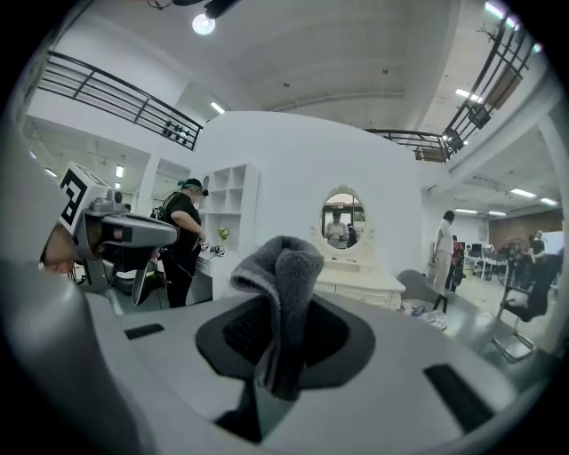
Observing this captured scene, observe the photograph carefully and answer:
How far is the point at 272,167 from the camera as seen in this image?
1677 mm

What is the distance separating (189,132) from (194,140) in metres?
0.284

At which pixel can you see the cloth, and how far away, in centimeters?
(283, 267), 7.9 centimeters

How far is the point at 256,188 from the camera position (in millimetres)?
1717

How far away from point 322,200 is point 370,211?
0.485m

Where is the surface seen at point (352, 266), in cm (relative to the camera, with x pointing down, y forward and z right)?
(37.9, 110.3, 58.3)

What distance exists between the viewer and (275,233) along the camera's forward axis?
1565 millimetres

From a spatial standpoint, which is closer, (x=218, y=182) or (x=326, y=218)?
(x=326, y=218)

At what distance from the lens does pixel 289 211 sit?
1.512m

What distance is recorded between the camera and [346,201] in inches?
50.47

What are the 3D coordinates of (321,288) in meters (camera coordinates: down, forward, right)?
(0.467, 0.898, 0.246)

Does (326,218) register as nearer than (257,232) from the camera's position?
Yes

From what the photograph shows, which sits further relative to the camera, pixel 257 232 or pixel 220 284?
pixel 257 232

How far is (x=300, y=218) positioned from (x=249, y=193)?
0.705 metres

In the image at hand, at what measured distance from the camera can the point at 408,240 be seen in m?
0.989

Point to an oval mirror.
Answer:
(342, 218)

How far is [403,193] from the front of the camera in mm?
1044

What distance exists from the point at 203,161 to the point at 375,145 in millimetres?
3117

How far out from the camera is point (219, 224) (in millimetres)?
1936
